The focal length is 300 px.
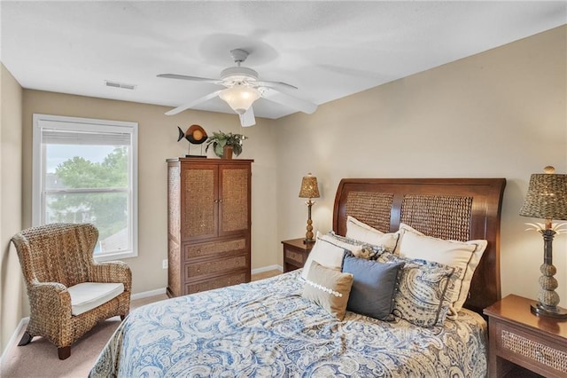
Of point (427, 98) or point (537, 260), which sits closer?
point (537, 260)

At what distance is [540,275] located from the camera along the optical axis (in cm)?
202

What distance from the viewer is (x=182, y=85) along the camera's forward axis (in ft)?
10.1

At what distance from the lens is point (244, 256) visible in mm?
4000

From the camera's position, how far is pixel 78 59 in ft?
7.84

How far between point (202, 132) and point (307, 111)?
186 cm

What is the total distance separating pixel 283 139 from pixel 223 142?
113cm

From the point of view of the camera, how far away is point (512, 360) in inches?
69.2

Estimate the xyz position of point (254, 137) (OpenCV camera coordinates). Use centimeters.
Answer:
(-45, -80, 462)

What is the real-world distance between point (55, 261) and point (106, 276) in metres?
0.47

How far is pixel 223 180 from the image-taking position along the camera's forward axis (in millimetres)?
3812

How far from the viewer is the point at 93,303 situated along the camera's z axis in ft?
8.80

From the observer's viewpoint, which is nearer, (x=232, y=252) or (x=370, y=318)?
(x=370, y=318)

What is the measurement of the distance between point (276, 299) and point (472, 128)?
2.05 metres

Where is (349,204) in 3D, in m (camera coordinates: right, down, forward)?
(0.71, 0.17, 3.22)

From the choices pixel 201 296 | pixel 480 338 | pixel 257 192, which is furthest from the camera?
pixel 257 192

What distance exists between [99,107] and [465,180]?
3880 mm

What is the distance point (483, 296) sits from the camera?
7.23 ft

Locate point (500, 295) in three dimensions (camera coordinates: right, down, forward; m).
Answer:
(1.57, 0.77, 2.16)

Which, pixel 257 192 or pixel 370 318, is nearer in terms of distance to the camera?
pixel 370 318

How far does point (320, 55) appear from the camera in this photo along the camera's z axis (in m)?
2.36

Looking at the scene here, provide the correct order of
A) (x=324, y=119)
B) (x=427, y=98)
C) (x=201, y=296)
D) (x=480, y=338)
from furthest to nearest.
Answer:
(x=324, y=119), (x=427, y=98), (x=201, y=296), (x=480, y=338)

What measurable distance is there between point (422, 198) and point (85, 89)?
11.6 ft
